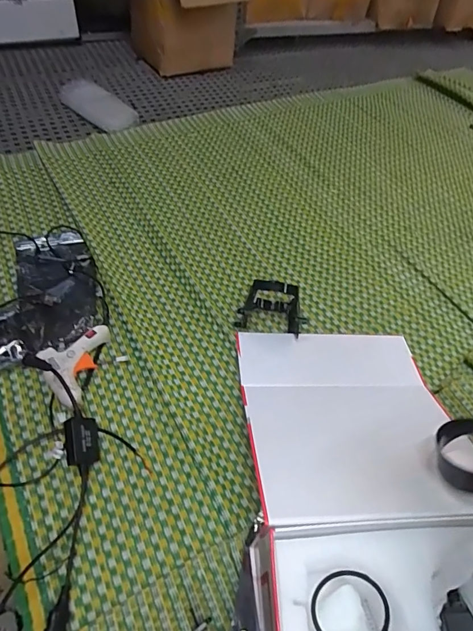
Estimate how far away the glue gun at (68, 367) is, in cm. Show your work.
Edge pixels: (36, 356), (105, 325)
Real size ≈ 11.1 cm
Apparent size = √((105 - 36)² + (356 - 325)²) = 76 px
Focal length ≈ 400 px
Depth = focal length × real size / apparent size = 400 × 11.1 / 76 = 58.4 cm
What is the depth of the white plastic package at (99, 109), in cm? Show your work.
Edge pixels: (65, 84), (130, 127)
Real size ≈ 19.4 cm
Apparent size = √((130 - 65)² + (127 - 84)²) = 78 px
Depth = focal length × real size / apparent size = 400 × 19.4 / 78 = 99.5 cm
